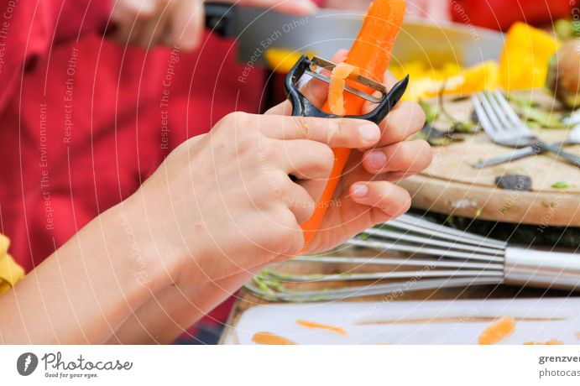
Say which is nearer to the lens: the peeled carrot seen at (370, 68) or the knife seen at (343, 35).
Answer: the peeled carrot
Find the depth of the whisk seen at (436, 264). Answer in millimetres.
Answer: ~714 mm
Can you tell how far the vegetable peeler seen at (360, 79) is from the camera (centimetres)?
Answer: ~61 cm
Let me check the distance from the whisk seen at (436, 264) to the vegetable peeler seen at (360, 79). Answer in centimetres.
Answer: ~17 cm
